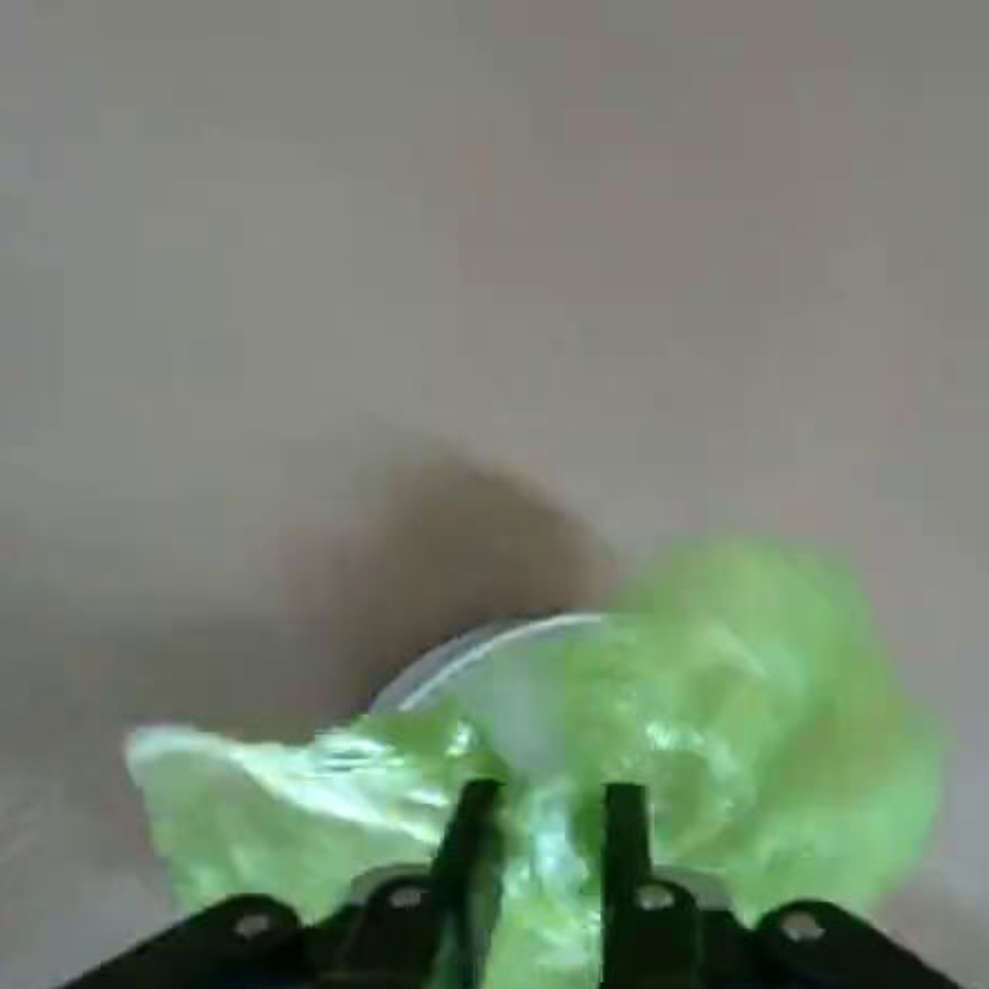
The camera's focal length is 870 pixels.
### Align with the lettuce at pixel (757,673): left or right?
Right.

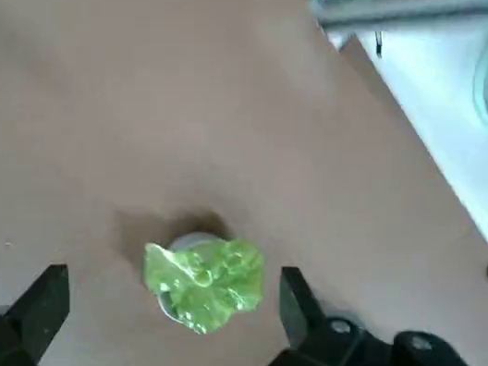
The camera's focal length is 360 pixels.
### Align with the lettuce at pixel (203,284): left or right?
Right.

